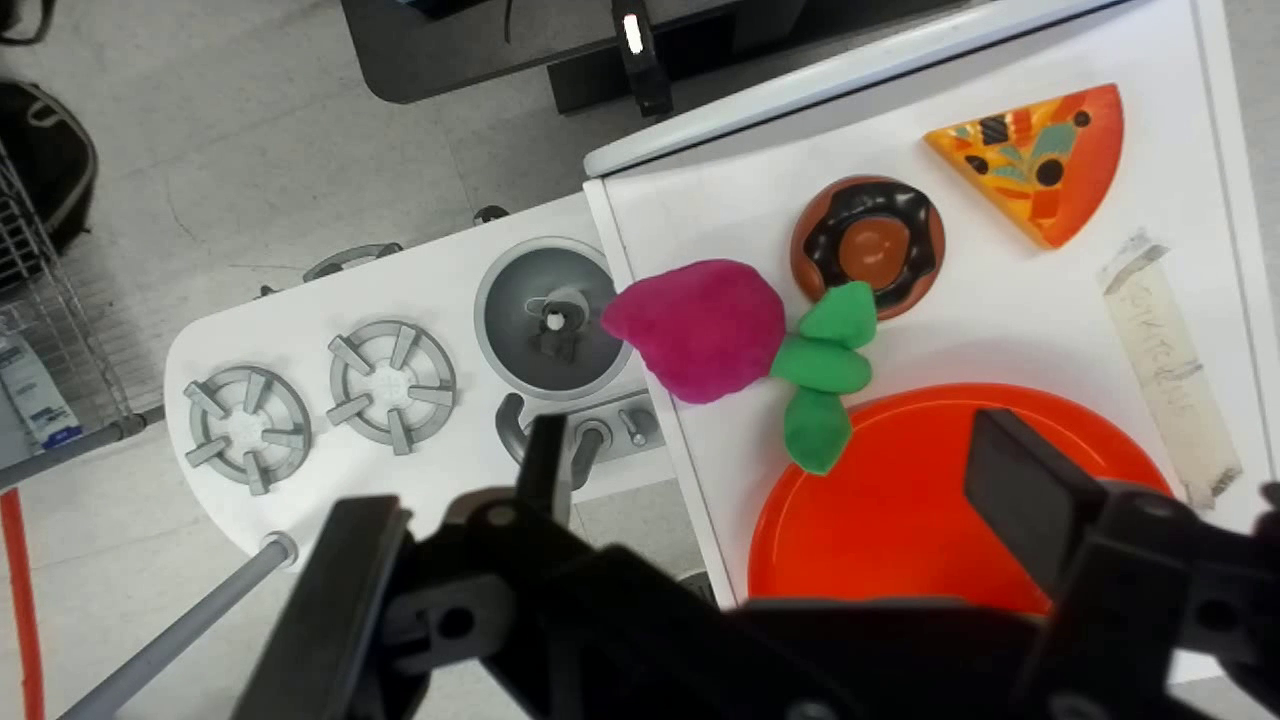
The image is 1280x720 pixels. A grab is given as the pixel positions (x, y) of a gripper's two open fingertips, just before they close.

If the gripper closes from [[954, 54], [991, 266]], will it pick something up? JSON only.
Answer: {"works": false, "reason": "slips"}

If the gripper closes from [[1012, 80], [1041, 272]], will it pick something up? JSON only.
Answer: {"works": true}

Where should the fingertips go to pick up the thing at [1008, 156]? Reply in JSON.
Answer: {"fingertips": [[1019, 88], [1058, 259]]}

